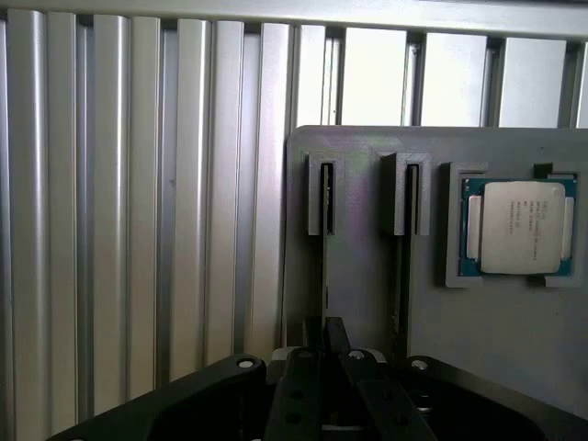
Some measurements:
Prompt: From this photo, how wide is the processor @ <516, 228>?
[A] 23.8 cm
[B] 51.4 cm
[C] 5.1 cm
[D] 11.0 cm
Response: C

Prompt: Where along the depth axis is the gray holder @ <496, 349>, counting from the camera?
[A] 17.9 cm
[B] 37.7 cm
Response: A

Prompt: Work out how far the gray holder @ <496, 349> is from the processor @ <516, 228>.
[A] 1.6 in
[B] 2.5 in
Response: B

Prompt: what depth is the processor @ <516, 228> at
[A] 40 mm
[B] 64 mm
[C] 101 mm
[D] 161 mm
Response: D

